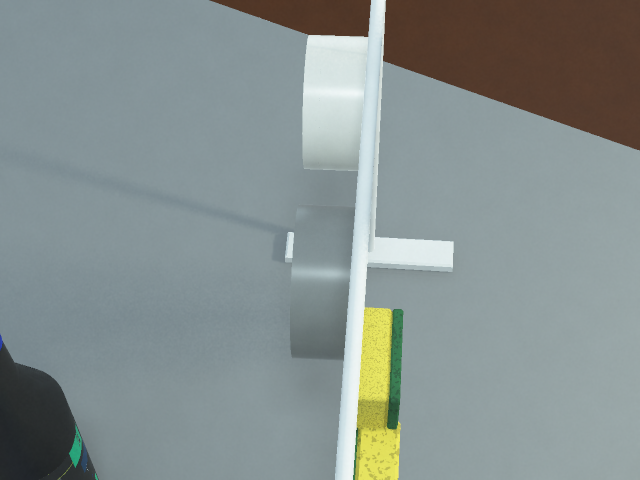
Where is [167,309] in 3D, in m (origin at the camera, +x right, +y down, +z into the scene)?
(-0.143, 0.065, 1.112)

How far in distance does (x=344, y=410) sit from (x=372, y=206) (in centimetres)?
46.6

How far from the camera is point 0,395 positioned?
0.792 metres

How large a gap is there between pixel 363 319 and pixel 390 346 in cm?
2.2

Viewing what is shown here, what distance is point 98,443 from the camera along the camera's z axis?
103.5 cm

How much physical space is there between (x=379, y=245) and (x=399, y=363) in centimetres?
48.6

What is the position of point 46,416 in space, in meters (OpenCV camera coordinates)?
(-0.190, 0.123, 0.825)

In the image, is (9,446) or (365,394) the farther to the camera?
(9,446)

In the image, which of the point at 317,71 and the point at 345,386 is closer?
the point at 345,386

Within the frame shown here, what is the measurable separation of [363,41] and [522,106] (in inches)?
60.30

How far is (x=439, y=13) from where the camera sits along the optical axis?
2464mm

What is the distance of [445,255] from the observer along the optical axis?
112.9cm

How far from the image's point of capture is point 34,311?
1113 millimetres

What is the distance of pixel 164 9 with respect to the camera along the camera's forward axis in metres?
1.340

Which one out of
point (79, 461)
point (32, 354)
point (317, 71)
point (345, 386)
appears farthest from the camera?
point (32, 354)

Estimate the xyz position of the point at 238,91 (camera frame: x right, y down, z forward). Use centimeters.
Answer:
(-8.7, -15.9, 126.8)

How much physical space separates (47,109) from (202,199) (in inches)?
8.24

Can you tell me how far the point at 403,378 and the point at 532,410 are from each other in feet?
0.385

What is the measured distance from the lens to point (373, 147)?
726 millimetres

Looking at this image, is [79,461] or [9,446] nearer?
[9,446]

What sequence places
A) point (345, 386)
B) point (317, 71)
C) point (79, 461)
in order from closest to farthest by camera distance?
point (345, 386)
point (317, 71)
point (79, 461)

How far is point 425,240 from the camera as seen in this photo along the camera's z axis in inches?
44.85

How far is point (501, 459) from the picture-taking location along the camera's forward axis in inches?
40.22
